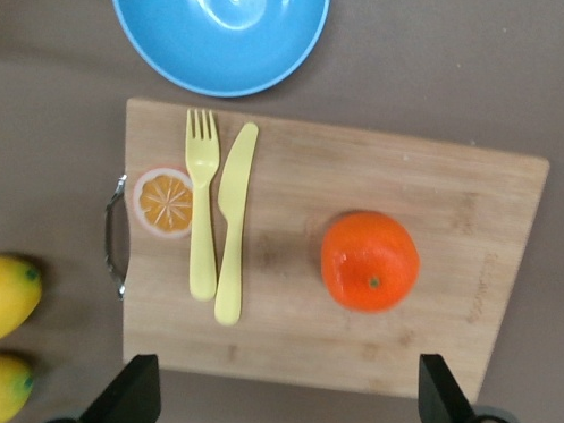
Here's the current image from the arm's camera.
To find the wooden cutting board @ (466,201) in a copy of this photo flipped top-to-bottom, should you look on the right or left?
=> Right.
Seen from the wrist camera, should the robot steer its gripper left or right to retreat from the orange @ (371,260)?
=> Left.
